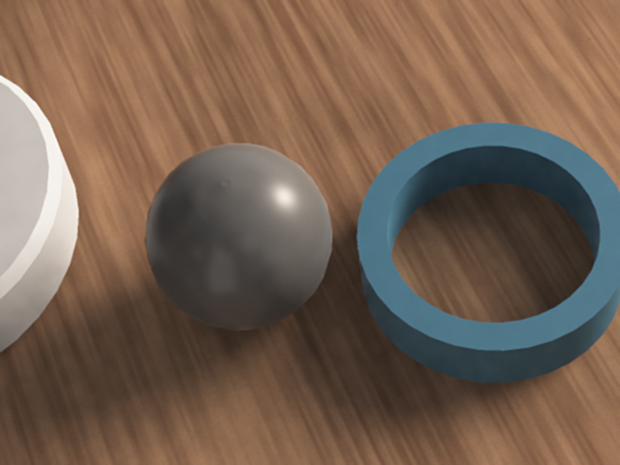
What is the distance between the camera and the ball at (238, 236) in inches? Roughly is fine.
~18in

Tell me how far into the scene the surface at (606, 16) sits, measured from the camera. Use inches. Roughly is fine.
~23in

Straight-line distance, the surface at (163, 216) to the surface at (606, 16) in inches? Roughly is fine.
~9in

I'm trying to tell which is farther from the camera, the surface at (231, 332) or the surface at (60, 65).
The surface at (60, 65)

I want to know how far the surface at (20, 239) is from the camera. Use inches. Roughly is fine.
~20in

